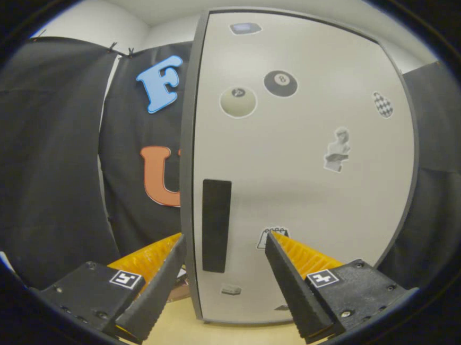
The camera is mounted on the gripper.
In this image, is the dark vertical handle narrower than 1 centimeter? Yes or no?
No.
What's the z-distance of the dark vertical handle from the camera? Measure in cm. Number only.
20.9
